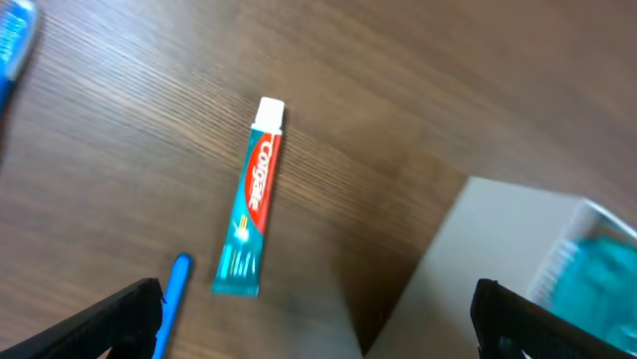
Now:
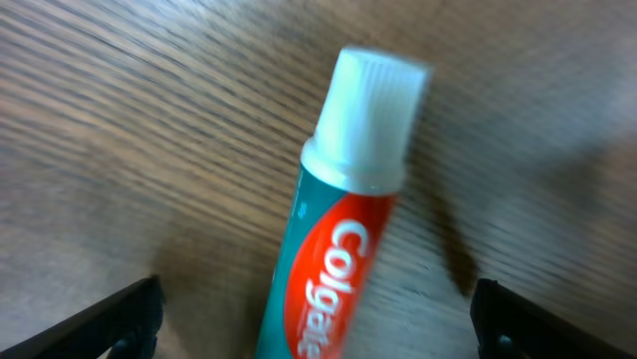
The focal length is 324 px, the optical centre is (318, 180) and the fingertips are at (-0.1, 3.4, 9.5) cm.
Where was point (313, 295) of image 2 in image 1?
[255, 173]
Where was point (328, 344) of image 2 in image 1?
[260, 198]
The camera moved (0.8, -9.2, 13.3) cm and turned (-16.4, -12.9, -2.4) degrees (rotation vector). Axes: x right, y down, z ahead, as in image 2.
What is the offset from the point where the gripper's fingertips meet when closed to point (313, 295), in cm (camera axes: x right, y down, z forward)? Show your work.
Match in image 1: (255, 173)
Lens distortion: small
Corrected for the turn = (255, 173) rotated by (16.4, 12.9, 2.4) degrees = (330, 76)
Parallax in y = 76 - 295 = -219 px
Pixels from centre = 76 - 180 = -104 px
Depth = (focal length * move down - pixels from centre * move ahead) / parallax = (324 * (-9.2) - (-104) * 13.3) / (-219) = (-2980.8 - (-1383.2)) / (-219) = -1597.6 / (-219) = 7.3 cm
Right of the camera = (x - centre x) * depth / focal length = (313 - 318) * 7.3 / 324 = -0.1 cm
Down from the camera = (y - centre y) * depth / focal length = (295 - 180) * 7.3 / 324 = 2.6 cm
From the fingertips = (right, down, depth) - fingertips = (-0.1, 2.6, 7.3) - (-0.1, 3.4, 9.5) = (0.0, -0.8, -2.2) cm
Would the fingertips close on that exact spot? maybe
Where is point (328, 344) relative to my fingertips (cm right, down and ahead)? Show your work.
Match in image 1: (260, 198)
Lens distortion: small
Corrected for the turn = (260, 198) rotated by (16.4, 12.9, 2.4) degrees = (335, 103)
Parallax in y = 103 - 344 = -241 px
Pixels from centre = 103 - 180 = -77 px
Depth = (focal length * move down - pixels from centre * move ahead) / parallax = (324 * (-9.2) - (-77) * 13.3) / (-241) = (-2980.8 - (-1024.1)) / (-241) = -1956.7 / (-241) = 8.1 cm
Right of the camera = (x - centre x) * depth / focal length = (328 - 318) * 8.1 / 324 = 0.2 cm
Down from the camera = (y - centre y) * depth / focal length = (344 - 180) * 8.1 / 324 = 4.1 cm
From the fingertips = (right, down, depth) - fingertips = (0.2, 4.1, 8.1) - (-0.1, 3.4, 9.5) = (0.3, 0.7, -1.4) cm
Would the fingertips close on that exact spot? yes
